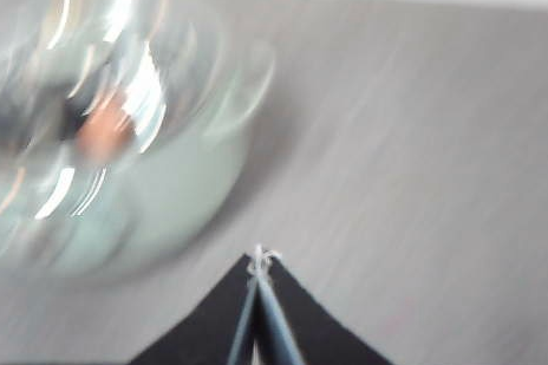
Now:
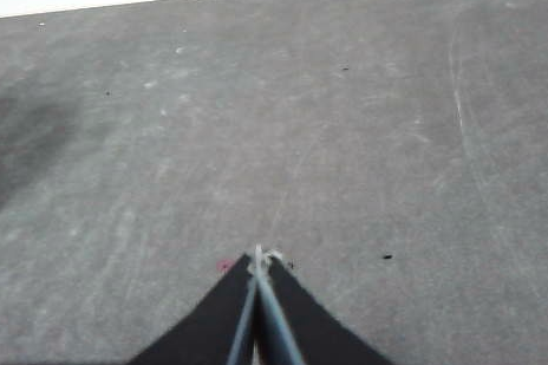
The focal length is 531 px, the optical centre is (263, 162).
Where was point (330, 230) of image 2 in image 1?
[481, 299]
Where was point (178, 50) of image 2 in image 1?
[384, 54]
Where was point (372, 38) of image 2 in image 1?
out of view
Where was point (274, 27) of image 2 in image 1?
[477, 47]
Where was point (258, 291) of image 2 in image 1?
on the gripper
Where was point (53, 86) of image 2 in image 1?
[277, 74]
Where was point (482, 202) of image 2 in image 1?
out of view
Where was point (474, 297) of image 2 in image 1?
out of view
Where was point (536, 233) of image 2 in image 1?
out of view
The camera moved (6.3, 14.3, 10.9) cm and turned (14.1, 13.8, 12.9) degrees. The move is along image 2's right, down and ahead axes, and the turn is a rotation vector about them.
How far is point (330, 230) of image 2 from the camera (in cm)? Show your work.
In image 1: (481, 299)
Lens distortion: small
Without the rotation = (481, 299) rotated by (-14.1, -13.8, -12.9) degrees = (394, 393)
Disparity in y = 393 - 230 = 163 px
Pixels from centre = 393 - 162 = 231 px
Depth = (focal length * move down - pixels from centre * move ahead) / disparity = (531 * 14.3 - 231 * 10.9) / 163 = (7593.3 - 2517.9) / 163 = 5075.4 / 163 = 31.1 cm
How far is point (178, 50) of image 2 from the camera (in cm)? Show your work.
In image 1: (384, 54)
Lens distortion: small
Without the rotation = (384, 54) rotated by (-14.1, -13.8, -12.9) degrees = (242, 178)
Disparity in y = 178 - 50 = 128 px
Pixels from centre = 178 - 162 = 16 px
Depth = (focal length * move down - pixels from centre * move ahead) / disparity = (531 * 14.3 - 16 * 10.9) / 128 = (7593.3 - 174.4) / 128 = 7418.9 / 128 = 58.0 cm
